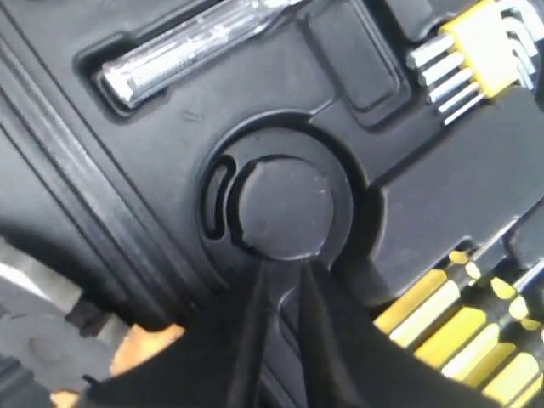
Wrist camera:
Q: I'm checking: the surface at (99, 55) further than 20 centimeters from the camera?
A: no
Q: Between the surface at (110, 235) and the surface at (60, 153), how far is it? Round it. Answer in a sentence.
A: A string stretched from the surface at (60, 153) to the surface at (110, 235) would measure 2 centimeters.
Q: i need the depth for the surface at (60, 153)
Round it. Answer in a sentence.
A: From where the picture was taken, the surface at (60, 153) is about 9 centimeters away.
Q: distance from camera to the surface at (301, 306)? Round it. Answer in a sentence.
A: The camera's distance to the surface at (301, 306) comes out to 11 centimeters.
